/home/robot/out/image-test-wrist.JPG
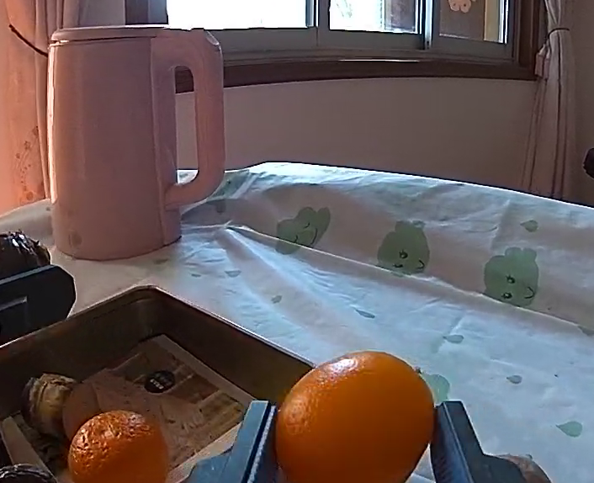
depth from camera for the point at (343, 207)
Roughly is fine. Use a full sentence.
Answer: The estimated depth of the point at (343, 207) from the camera is 460 mm.
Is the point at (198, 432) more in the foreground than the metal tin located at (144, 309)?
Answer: Yep.
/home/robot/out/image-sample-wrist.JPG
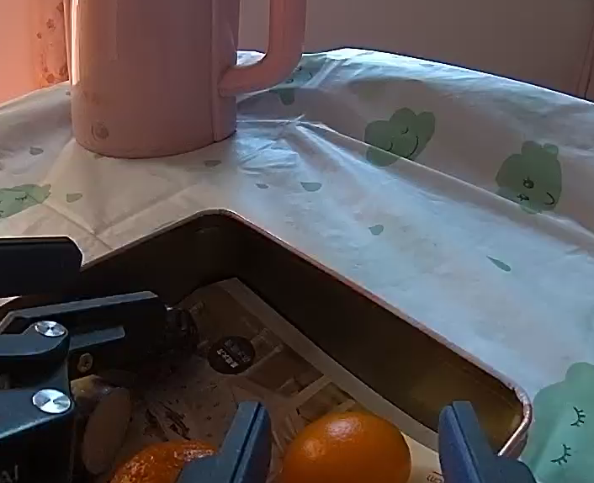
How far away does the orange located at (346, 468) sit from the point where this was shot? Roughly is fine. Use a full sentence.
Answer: The distance from the camera to the orange located at (346, 468) comes out to 112 mm.
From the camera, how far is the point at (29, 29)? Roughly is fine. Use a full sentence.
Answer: In camera coordinates, the point at (29, 29) has a depth of 856 mm.
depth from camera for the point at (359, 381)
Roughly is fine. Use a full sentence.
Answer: Along the camera's viewing axis, the point at (359, 381) is 188 mm out.
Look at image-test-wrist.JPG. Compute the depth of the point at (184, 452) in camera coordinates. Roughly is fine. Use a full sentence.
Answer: The point at (184, 452) is at a depth of 235 mm.
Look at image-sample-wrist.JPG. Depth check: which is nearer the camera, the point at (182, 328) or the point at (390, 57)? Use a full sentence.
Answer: Between the point at (182, 328) and the point at (390, 57), the lens is nearest to the point at (182, 328).
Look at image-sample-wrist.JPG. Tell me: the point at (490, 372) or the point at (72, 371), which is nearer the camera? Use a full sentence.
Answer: Between the point at (72, 371) and the point at (490, 372), the nearer to the camera turns out to be the point at (72, 371).
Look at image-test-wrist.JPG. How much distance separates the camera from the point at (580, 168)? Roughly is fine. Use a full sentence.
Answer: The point at (580, 168) is at a depth of 2142 mm.
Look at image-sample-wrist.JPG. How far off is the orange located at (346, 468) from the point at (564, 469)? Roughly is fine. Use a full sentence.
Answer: The distance of the point at (564, 469) from the orange located at (346, 468) is about 96 mm.
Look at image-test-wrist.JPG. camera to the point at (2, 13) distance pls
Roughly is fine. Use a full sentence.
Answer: The camera is separated from the point at (2, 13) by 882 mm.
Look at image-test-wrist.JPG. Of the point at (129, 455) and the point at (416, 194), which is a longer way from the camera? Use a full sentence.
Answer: Measured from the camera, the farther of the point at (129, 455) and the point at (416, 194) is the point at (416, 194).
